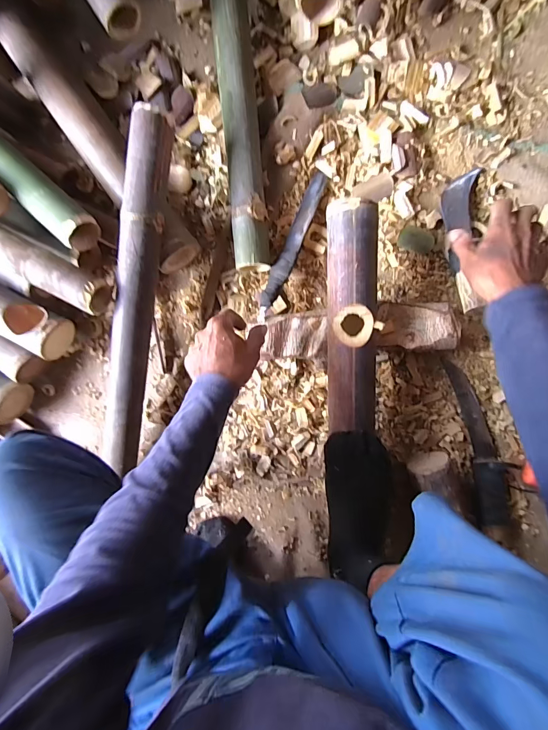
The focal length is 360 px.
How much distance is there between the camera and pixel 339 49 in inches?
23.39

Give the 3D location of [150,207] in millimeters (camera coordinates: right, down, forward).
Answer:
(-180, -229, 523)

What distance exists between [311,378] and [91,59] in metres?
0.70

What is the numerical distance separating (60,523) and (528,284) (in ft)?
1.98

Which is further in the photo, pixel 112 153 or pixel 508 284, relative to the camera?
pixel 112 153

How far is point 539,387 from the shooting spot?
370 millimetres

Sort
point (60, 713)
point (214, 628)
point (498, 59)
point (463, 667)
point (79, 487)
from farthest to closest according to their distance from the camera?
point (498, 59) → point (79, 487) → point (214, 628) → point (60, 713) → point (463, 667)

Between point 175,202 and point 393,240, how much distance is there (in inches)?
15.44

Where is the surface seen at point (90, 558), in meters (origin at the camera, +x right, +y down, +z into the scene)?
(-0.155, 0.163, 0.304)

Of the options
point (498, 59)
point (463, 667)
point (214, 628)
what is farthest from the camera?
point (498, 59)

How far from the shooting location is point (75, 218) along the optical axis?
0.53 metres

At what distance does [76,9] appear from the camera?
629mm

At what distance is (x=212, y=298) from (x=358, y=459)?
356 mm

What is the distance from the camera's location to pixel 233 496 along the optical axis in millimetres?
650

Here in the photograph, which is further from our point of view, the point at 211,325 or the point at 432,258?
the point at 432,258

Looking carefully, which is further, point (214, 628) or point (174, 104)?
point (174, 104)

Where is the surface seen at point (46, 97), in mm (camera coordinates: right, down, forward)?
(-372, -439, 589)

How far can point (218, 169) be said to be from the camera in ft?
2.05

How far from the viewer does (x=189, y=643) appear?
1.257 ft

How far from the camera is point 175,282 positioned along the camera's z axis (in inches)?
25.64

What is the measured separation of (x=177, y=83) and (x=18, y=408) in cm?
64.7

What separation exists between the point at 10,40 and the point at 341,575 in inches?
37.82

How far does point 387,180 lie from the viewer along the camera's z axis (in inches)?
22.67
